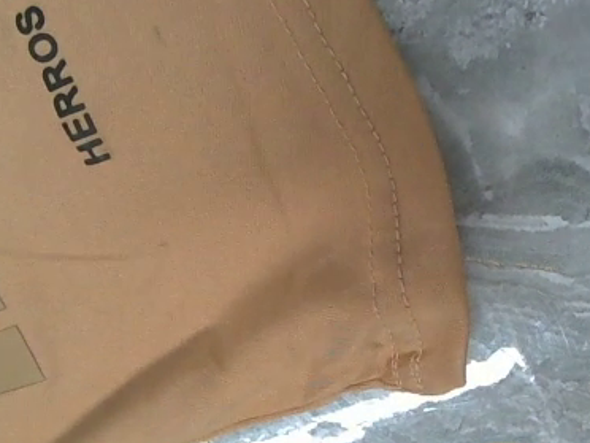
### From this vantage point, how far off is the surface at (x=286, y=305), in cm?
15.1 cm.

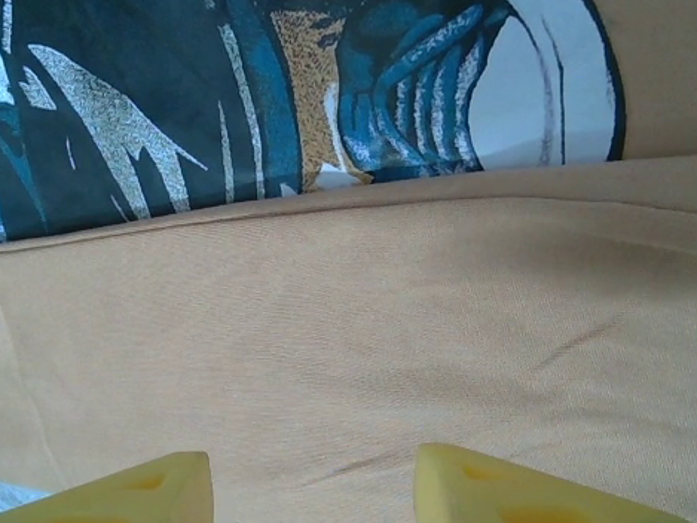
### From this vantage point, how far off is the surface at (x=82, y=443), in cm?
21.0 cm.

